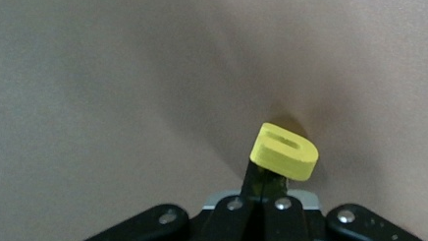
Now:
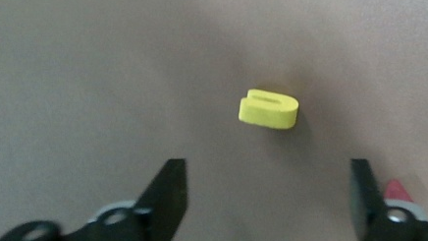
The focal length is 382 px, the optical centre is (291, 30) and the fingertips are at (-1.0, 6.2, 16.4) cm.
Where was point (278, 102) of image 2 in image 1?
[296, 146]
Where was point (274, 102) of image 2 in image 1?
[292, 146]
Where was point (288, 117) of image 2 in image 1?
[306, 168]
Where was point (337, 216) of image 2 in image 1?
out of view
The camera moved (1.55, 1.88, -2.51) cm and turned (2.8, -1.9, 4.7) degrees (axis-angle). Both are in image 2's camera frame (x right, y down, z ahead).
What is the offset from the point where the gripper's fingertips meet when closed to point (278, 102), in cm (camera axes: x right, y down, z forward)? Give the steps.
In image 1: (296, 146)
Lens distortion: small
Corrected for the turn = (296, 146) rotated by (-2.8, 1.9, -4.7) degrees = (319, 166)
Disparity in y = 166 - 102 = 64 px
Pixels from centre = 166 - 30 = 136 px
Depth = (focal length * move down - pixels from centre * move ahead) / disparity = (382 * 1.88 - 136 * (-2.51)) / 64 = (718.16 - (-341.36)) / 64 = 1059.52 / 64 = 16.6 cm
Right of the camera = (x - centre x) * depth / focal length = (278 - 291) * 16.6 / 382 = -0.6 cm
Down from the camera = (y - centre y) * depth / focal length = (102 - 30) * 16.6 / 382 = 3.1 cm
Offset = (right, down, depth) - fingertips = (-0.6, 3.1, 16.6) - (-1.0, 6.2, 16.4) = (0.4, -3.1, 0.2) cm
Between the fingers? no
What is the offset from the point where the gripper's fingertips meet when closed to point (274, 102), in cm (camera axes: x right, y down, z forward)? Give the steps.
In image 1: (292, 146)
Lens distortion: small
Corrected for the turn = (292, 146) rotated by (-2.8, 1.9, -4.7) degrees = (315, 166)
Disparity in y = 166 - 102 = 64 px
Pixels from centre = 166 - 30 = 136 px
Depth = (focal length * move down - pixels from centre * move ahead) / disparity = (382 * 1.88 - 136 * (-2.51)) / 64 = (718.16 - (-341.36)) / 64 = 1059.52 / 64 = 16.6 cm
Right of the camera = (x - centre x) * depth / focal length = (274 - 291) * 16.6 / 382 = -0.7 cm
Down from the camera = (y - centre y) * depth / focal length = (102 - 30) * 16.6 / 382 = 3.1 cm
Offset = (right, down, depth) - fingertips = (-0.7, 3.1, 16.6) - (-1.0, 6.2, 16.4) = (0.3, -3.1, 0.2) cm
Between the fingers? no
